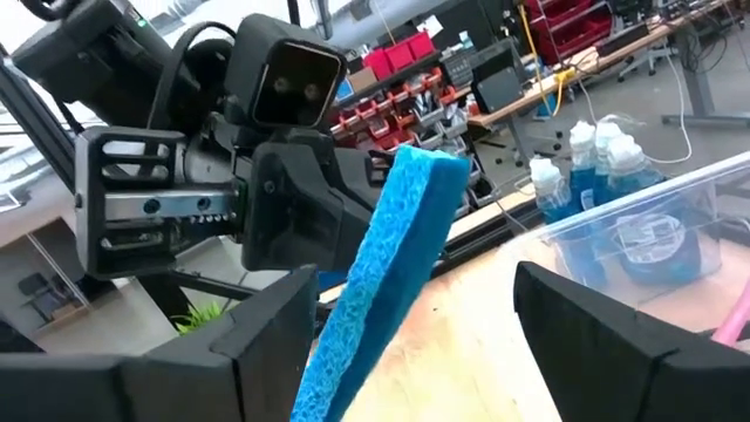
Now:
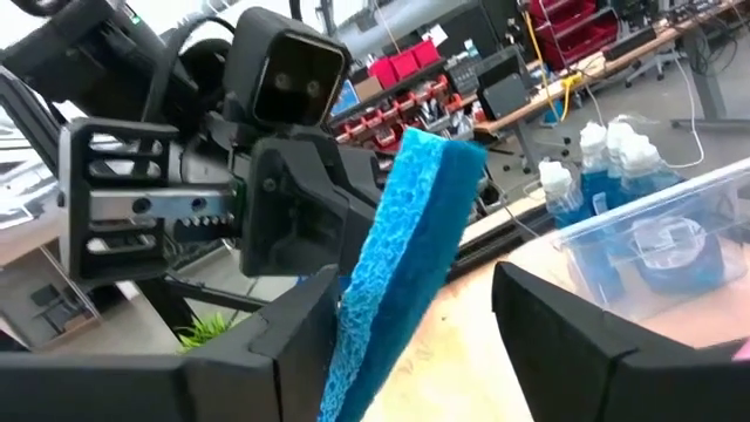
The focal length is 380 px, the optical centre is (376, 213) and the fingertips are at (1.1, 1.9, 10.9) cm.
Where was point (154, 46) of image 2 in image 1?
[160, 50]
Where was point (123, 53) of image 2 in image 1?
[131, 56]
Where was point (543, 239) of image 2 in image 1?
[532, 234]
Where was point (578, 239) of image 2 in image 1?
[565, 234]
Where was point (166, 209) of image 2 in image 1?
[174, 209]
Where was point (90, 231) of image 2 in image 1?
[105, 230]
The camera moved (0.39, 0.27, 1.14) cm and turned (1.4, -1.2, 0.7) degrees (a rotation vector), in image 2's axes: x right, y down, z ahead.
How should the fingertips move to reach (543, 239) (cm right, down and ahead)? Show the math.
Same point in image 1: (532, 234)
Lens distortion: small
With the camera's turn undone = (532, 234) rotated by (-1.4, 1.2, -0.7) degrees = (542, 242)
Shift in y = 242 - 239 = 3 px, too small to triangulate
Depth ≈ 32.6 cm
Right of the camera = (x - centre x) · depth / focal length = (543 - 376) · 32.6 / 380 = 14.3 cm
Down from the camera = (y - centre y) · depth / focal length = (239 - 213) · 32.6 / 380 = 2.2 cm
Offset = (right, down, depth) - fingertips = (14.3, 2.2, 32.6) - (1.1, 1.9, 10.9) = (13.2, 0.3, 21.7) cm
Between the fingers? no
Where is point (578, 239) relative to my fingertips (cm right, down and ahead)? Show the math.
Same point in image 1: (565, 234)
Lens distortion: small
With the camera's turn undone = (565, 234) rotated by (-1.4, 1.2, -0.7) degrees = (576, 241)
Shift in x = 576 - 578 = -2 px, too small to triangulate
Depth ≈ 31.6 cm
Right of the camera = (x - centre x) · depth / focal length = (578 - 376) · 31.6 / 380 = 16.8 cm
Down from the camera = (y - centre y) · depth / focal length = (239 - 213) · 31.6 / 380 = 2.2 cm
Offset = (right, down, depth) - fingertips = (16.8, 2.2, 31.6) - (1.1, 1.9, 10.9) = (15.7, 0.3, 20.7) cm
Between the fingers? no
